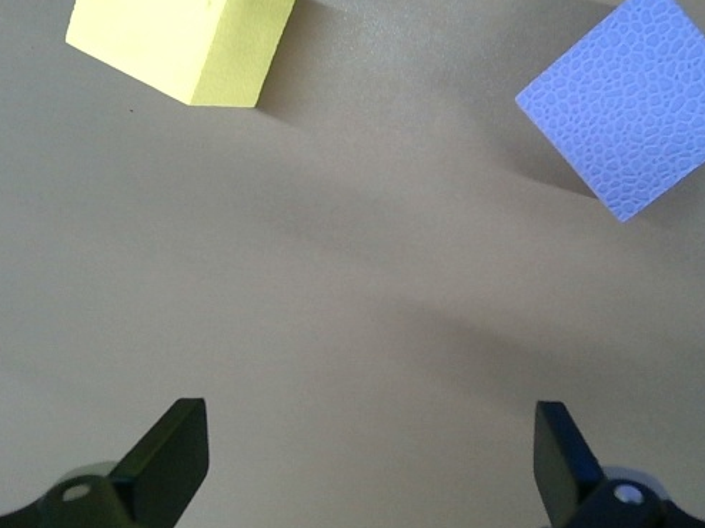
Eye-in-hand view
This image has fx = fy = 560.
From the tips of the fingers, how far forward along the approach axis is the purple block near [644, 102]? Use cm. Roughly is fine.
3

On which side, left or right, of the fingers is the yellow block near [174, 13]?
left

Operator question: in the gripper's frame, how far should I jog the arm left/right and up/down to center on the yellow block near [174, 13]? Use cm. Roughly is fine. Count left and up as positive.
(8, 14)

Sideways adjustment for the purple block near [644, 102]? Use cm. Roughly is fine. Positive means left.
-9

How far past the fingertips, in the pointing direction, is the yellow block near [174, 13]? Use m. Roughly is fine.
0.06

